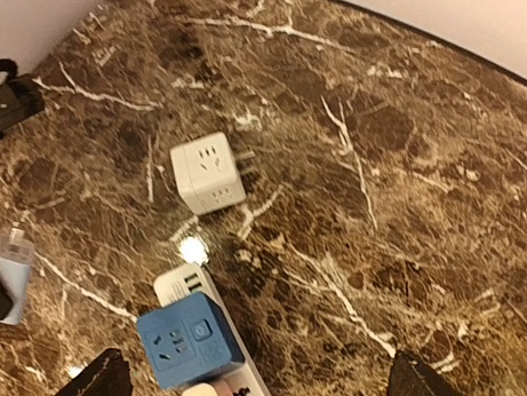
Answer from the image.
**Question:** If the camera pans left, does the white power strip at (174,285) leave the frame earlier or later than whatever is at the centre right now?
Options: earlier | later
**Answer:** later

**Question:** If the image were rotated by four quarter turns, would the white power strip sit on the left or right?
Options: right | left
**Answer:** left

